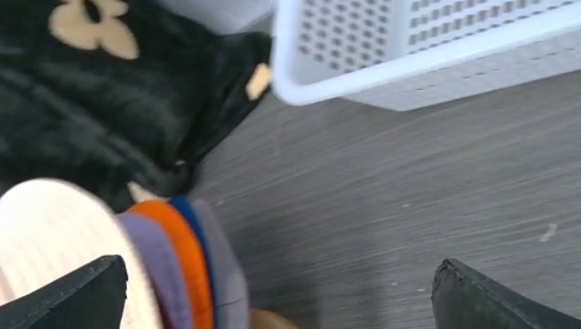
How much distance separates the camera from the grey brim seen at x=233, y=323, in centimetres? 29.1 centimetres
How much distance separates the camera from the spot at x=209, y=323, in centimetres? 27.8 centimetres
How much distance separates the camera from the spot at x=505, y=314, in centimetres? 10.0 centimetres
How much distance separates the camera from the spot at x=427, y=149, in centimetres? 39.0 centimetres
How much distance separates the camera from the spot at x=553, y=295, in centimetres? 29.6 centimetres
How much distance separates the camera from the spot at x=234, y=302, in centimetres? 30.0 centimetres
